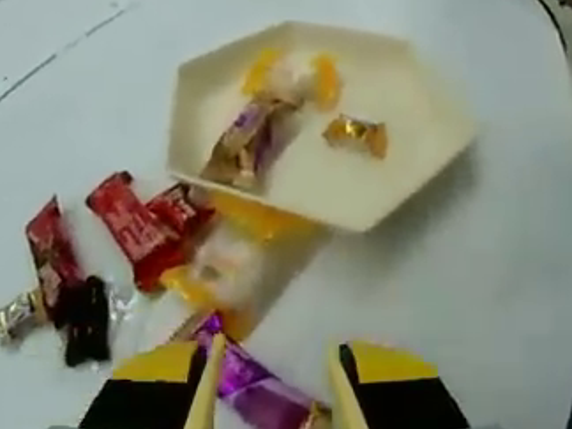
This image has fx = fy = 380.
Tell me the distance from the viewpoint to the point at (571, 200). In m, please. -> 0.218m
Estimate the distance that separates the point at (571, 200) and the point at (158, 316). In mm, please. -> 289mm
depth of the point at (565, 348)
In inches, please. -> 6.3in
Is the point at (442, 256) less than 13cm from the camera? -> Nope
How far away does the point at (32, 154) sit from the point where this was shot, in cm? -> 26.7cm
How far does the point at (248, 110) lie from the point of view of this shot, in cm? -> 23.9cm
